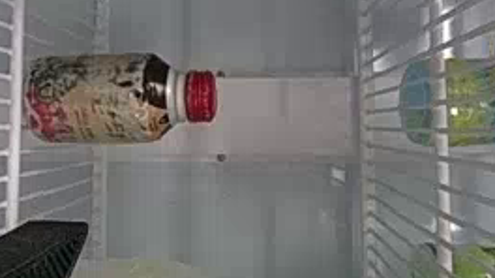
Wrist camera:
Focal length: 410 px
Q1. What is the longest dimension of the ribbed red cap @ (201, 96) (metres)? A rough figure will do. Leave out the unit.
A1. 0.03

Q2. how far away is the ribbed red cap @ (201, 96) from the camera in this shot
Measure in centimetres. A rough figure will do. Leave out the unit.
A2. 28

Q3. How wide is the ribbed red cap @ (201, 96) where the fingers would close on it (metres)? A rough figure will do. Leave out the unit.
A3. 0.02

